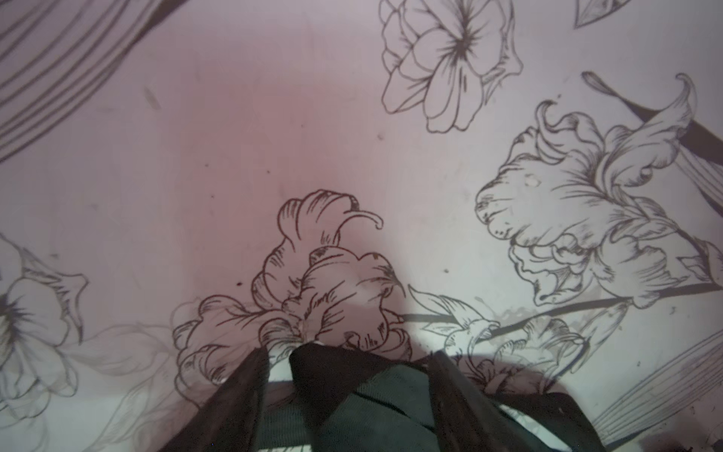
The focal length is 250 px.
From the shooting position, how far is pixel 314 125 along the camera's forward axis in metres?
0.09

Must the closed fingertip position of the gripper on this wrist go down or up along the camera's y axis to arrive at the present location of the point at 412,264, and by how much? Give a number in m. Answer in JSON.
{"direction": "up", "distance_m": 0.034}

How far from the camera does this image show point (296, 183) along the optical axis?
8.9 cm

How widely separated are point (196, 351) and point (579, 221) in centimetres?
16.4

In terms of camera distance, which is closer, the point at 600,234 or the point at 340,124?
the point at 340,124

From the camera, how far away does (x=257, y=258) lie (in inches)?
3.59

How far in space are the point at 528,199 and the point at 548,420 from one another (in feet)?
0.32

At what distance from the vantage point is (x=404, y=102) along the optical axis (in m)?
0.09

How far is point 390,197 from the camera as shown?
0.10 m

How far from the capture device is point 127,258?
84 mm

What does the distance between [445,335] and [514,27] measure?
11.5 centimetres

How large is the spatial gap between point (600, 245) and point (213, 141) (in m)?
0.17

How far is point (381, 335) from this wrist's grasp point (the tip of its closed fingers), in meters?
0.02

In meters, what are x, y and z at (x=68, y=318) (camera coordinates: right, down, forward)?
(-0.092, 0.030, 0.084)

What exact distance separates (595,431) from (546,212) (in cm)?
12.0

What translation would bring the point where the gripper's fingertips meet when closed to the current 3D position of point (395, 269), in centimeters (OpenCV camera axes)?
(2.0, -3.3, 0.7)

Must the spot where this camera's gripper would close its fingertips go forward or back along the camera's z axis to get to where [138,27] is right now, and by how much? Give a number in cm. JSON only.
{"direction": "back", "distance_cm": 1.9}

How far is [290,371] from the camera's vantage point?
0.10 meters

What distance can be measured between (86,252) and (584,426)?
220 mm

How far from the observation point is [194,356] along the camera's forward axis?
0.306 ft

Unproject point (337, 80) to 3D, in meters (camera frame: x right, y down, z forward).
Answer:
(-0.003, -0.044, 0.086)

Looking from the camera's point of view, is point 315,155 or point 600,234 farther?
point 600,234

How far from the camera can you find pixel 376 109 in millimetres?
89

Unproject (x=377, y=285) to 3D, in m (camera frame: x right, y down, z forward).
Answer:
(0.012, 0.024, 0.100)
